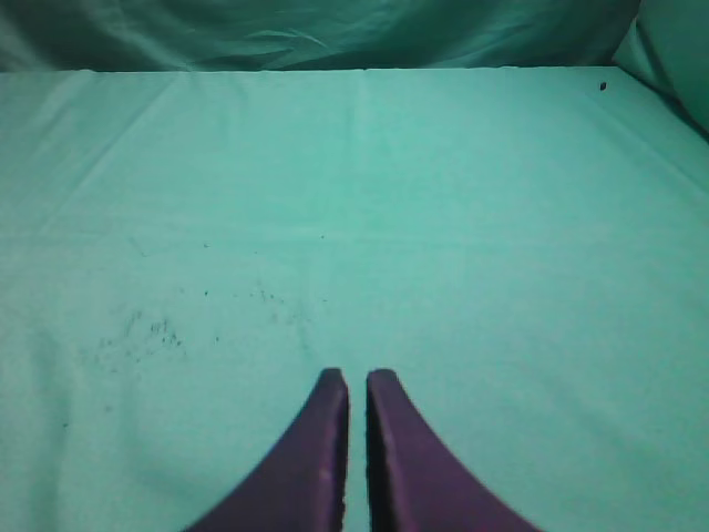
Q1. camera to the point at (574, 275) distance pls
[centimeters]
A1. 35.6 cm

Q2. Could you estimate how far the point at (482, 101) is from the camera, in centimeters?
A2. 58.1 cm

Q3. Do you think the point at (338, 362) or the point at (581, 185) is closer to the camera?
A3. The point at (338, 362)

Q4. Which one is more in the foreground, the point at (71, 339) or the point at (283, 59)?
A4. The point at (71, 339)

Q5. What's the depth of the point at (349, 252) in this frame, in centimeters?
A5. 38.6 cm

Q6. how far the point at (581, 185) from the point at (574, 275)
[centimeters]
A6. 11.7 cm

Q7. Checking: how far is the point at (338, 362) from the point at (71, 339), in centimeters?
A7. 16.3 cm

